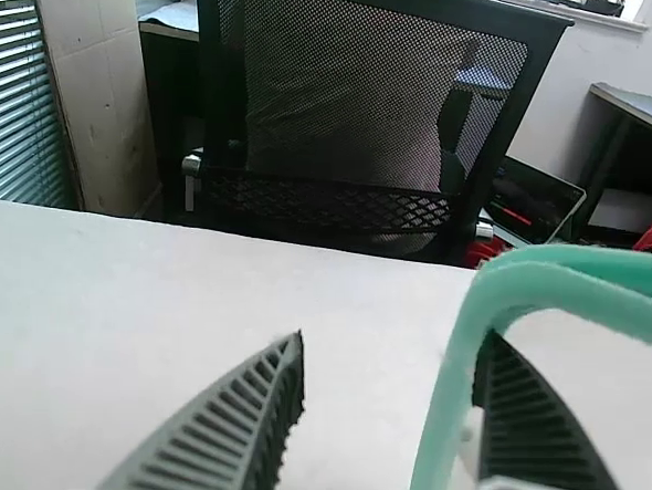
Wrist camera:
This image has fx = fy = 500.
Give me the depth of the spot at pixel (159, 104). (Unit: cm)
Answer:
139.7 cm
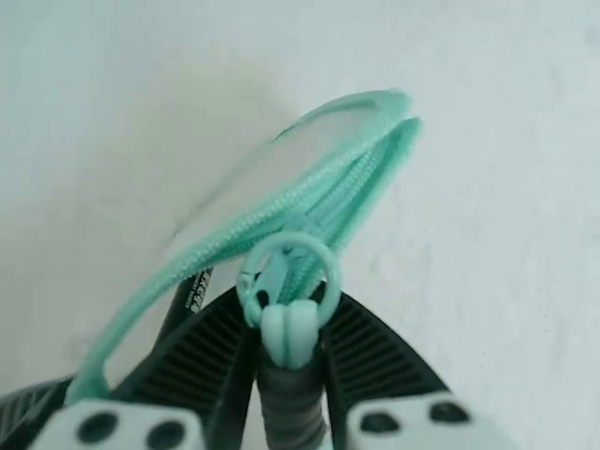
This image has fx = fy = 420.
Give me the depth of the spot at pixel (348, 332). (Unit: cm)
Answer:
10.7 cm
